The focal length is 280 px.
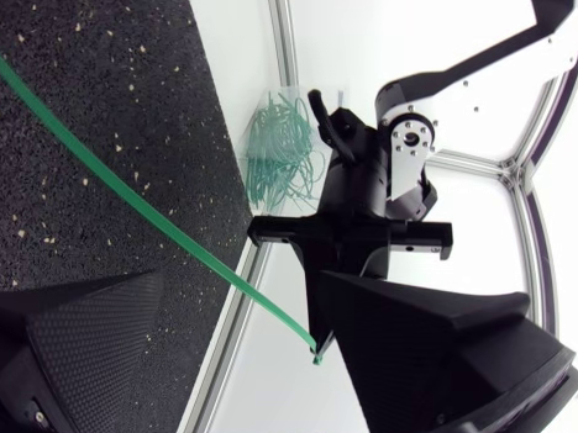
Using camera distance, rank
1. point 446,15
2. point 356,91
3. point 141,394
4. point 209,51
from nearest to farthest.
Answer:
point 141,394
point 209,51
point 446,15
point 356,91

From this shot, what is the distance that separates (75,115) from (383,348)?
19.7 centimetres

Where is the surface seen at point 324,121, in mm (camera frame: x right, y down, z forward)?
(28, -70, 201)

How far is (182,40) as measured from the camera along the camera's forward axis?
21.9 centimetres

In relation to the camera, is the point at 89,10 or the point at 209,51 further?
the point at 209,51

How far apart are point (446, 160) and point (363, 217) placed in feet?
2.380

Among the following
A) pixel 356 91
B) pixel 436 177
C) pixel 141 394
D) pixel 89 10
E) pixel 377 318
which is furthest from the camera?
pixel 436 177

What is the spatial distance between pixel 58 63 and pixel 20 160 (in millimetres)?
63

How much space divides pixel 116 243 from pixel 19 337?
0.597ft

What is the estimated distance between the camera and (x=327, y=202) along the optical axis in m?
0.209

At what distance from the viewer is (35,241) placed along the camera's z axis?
114mm

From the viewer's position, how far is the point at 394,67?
0.587m

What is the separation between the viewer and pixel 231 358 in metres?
0.490

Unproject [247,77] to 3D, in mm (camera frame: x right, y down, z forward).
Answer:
(-64, -239, 435)

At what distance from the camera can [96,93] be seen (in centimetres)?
14.2

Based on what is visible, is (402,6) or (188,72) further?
(402,6)

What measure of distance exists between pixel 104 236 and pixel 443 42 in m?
0.732

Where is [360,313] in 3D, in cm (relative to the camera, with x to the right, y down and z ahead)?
(2.4, 3.1, 8.5)

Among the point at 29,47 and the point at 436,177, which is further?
the point at 436,177

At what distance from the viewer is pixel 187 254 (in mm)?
313

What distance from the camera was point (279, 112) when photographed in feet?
1.583

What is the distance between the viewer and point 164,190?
248 millimetres

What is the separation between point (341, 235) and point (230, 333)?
1.373 ft
